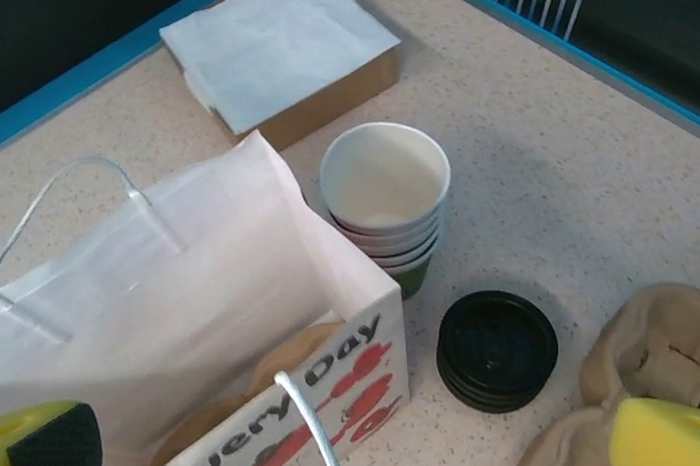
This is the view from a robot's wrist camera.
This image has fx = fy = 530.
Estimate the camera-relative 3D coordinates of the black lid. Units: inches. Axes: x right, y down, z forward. (4.9, 3.7, 16.5)
